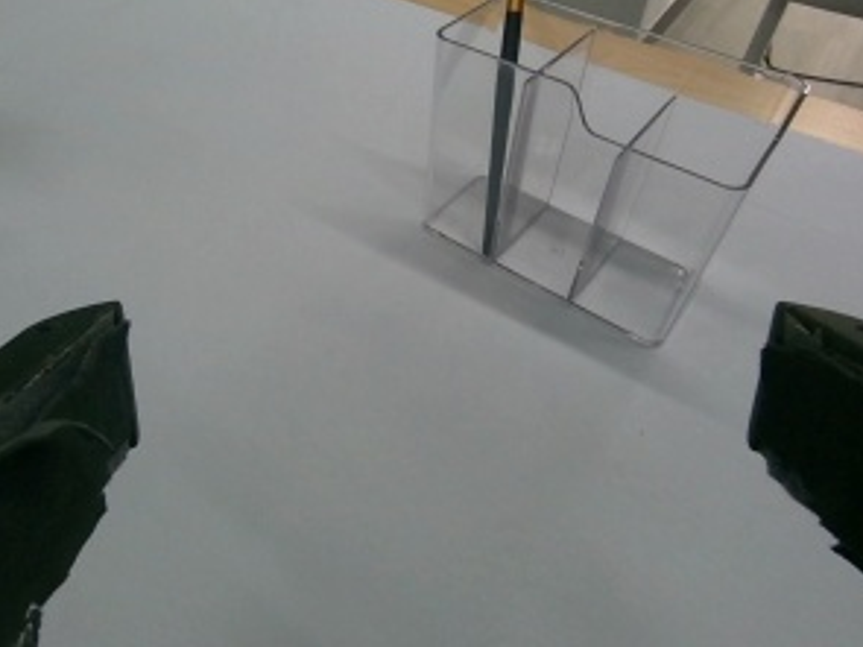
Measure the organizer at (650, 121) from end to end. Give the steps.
Physical span ≈ 12.5 cm
Opposite edges: (436, 62), (728, 217)
Apparent span = √((728 - 436)² + (217 - 62)²) = 331 px
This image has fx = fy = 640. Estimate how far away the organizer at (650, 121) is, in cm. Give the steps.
Depth = focal length × physical span / apparent span = 640 × 12.5 / 331 = 24.2 cm
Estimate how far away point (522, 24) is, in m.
0.286
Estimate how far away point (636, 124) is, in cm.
27.5
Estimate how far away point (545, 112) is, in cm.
24.2
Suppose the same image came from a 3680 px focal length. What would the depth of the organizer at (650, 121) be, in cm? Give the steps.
Depth = focal length × physical span / apparent span = 3680 × 12.5 / 331 = 139.0 cm
